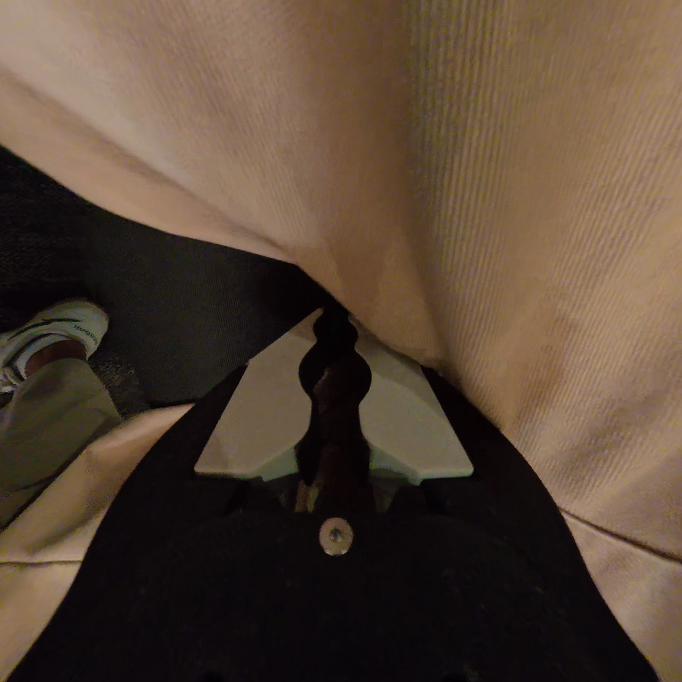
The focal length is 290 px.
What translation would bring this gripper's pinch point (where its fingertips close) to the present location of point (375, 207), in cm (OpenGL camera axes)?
(0.7, 1.2, 9.7)

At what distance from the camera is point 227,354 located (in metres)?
0.217

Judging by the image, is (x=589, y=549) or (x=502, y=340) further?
(x=589, y=549)

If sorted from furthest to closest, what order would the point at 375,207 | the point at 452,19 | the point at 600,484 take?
1. the point at 600,484
2. the point at 375,207
3. the point at 452,19

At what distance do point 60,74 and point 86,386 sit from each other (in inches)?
17.57

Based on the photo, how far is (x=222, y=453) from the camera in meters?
0.068

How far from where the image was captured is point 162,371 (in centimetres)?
25.4

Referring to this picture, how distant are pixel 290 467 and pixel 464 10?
0.080 m

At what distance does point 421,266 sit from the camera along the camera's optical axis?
0.061 metres

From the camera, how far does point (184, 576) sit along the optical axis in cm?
4.5

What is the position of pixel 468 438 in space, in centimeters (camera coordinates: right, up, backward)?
(3.2, -2.5, -7.2)

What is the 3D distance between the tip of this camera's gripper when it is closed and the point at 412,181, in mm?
106

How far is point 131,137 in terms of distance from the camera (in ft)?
0.259

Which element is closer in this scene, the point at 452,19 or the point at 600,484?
the point at 452,19

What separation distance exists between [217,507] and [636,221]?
0.093m

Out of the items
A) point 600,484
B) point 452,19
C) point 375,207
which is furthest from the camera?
point 600,484

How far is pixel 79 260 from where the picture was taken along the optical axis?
1.684 feet

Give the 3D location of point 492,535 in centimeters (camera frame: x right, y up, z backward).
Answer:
(2.8, -3.6, -5.4)

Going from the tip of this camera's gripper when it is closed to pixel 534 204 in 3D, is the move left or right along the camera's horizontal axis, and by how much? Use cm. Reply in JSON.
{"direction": "right", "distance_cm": 3.0}

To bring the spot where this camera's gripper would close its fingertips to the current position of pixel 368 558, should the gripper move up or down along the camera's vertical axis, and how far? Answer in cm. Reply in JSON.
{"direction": "down", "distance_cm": 5.1}

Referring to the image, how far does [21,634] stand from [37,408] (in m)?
0.334

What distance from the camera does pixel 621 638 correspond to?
4.3cm

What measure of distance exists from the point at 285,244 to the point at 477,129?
0.062 meters

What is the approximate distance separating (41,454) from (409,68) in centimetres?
42.2

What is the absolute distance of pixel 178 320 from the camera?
8.93 inches

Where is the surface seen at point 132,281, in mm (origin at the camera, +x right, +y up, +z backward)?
(-198, 57, -273)
